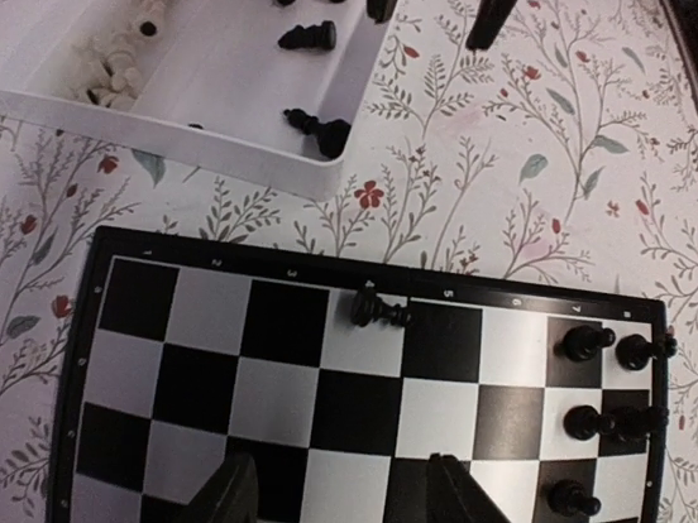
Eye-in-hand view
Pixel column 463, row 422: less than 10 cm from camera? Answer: no
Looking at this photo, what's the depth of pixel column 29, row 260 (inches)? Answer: I'd say 7.1 in.
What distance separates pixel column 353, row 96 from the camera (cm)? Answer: Pixel column 353, row 96 sits about 21.8 cm away.
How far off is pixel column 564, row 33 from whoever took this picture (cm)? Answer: That's 25.8 cm.
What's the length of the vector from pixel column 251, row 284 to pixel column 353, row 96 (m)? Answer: Around 0.116 m.
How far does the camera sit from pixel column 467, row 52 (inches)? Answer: I'd say 9.4 in.
